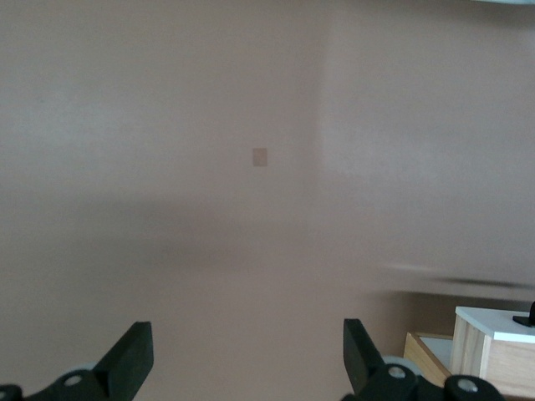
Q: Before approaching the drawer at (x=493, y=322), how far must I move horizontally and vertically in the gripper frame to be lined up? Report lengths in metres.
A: right by 0.285 m, then down by 0.104 m
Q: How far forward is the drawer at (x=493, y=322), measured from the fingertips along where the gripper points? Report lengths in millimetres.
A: about 224 mm
